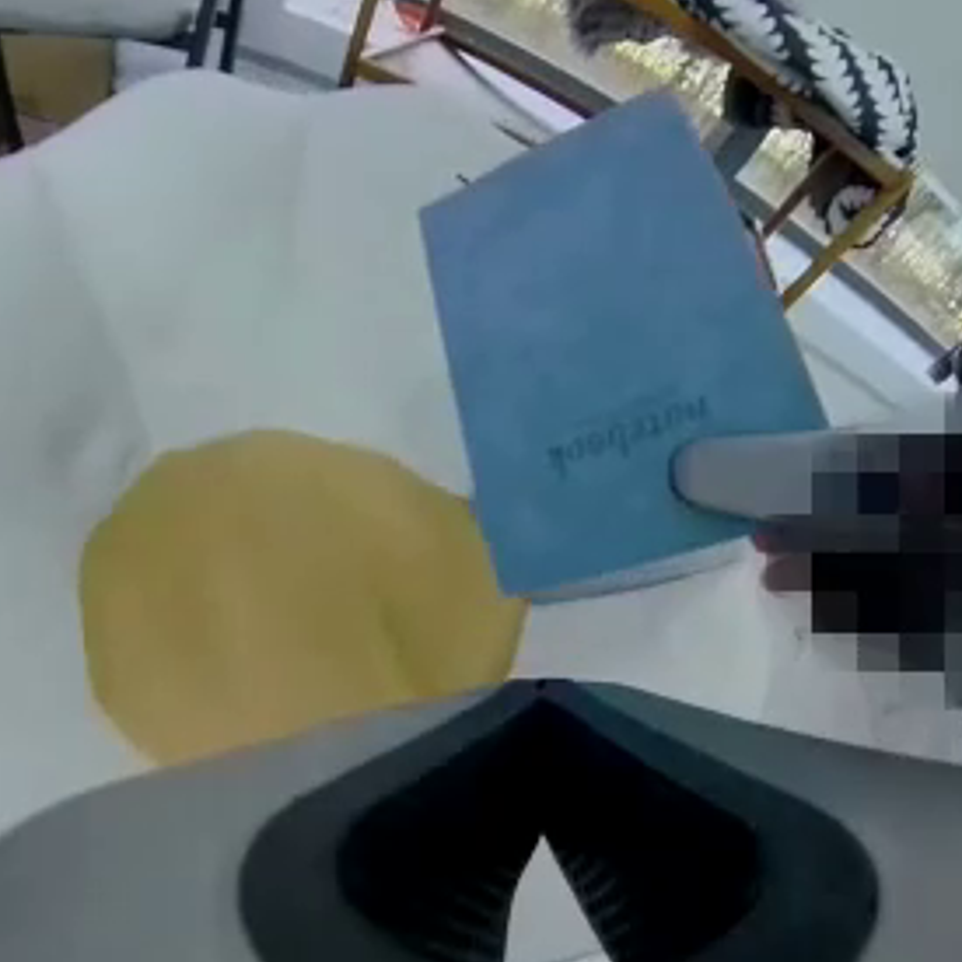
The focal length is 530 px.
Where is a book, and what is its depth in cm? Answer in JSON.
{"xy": [613, 327], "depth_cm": 21.9}
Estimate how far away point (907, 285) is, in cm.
129.5
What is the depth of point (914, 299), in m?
1.320
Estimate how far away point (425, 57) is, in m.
0.678
